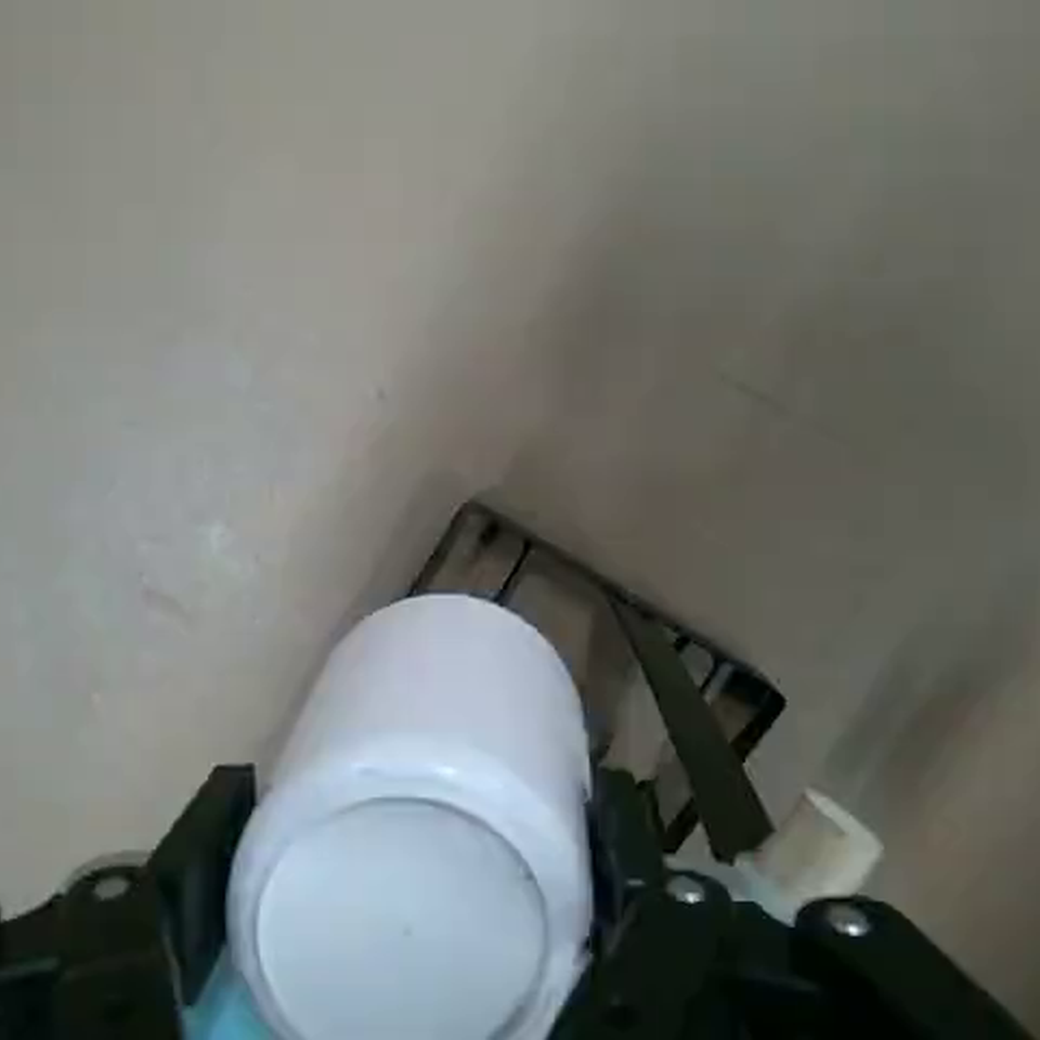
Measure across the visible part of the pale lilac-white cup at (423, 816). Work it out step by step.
Real span: about 5.3 cm
Edge pixels: (252, 816), (586, 816)
Apparent span = 586 - 252 = 334 px
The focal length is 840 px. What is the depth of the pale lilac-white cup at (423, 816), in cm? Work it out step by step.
Distance = focal length * real span / apparent span = 840 * 5.3 / 334 = 13.3 cm
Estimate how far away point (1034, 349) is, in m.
0.28
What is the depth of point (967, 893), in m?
0.32
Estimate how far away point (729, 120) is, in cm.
27.2
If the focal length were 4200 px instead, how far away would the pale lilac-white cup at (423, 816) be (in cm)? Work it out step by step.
Distance = focal length * real span / apparent span = 4200 * 5.3 / 334 = 66.6 cm
